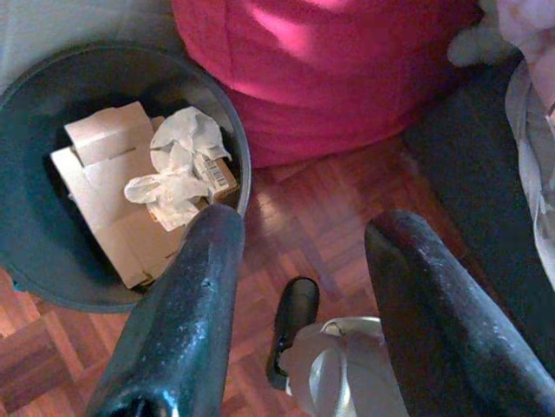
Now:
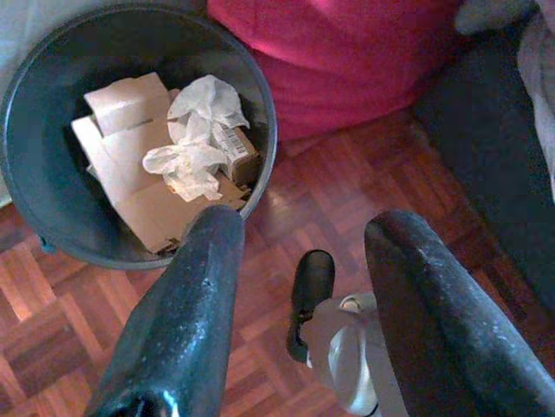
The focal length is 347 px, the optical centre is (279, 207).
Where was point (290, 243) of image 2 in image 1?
[274, 269]
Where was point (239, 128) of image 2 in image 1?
[222, 159]
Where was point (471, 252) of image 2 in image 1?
hidden
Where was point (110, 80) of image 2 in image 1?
[92, 110]
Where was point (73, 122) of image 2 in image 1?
[53, 153]
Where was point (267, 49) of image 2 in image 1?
[246, 89]
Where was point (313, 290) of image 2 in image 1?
[295, 318]
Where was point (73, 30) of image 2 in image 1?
[51, 66]
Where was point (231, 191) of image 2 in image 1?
hidden
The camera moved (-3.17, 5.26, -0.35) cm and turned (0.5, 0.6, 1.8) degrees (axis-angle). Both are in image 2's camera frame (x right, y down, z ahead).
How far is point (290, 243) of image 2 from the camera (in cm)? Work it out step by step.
Same point in image 1: (274, 269)
Lens distortion: small
With the camera's turn undone = (274, 269) rotated by (-0.5, -0.6, -1.8) degrees = (272, 272)
Disparity in y = 272 - 243 = 29 px
Pixels from centre = 272 - 207 = 65 px
Depth = (focal length * move down - pixels from centre * move ahead) / disparity = (347 * 5.26 - 65 * (-0.35)) / 29 = (1825.22 - (-22.75)) / 29 = 1847.97 / 29 = 63.7 cm
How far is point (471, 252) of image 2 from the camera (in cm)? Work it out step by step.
Same point in image 1: hidden, so can't triangulate
Depth by eye ≈ 65.3 cm
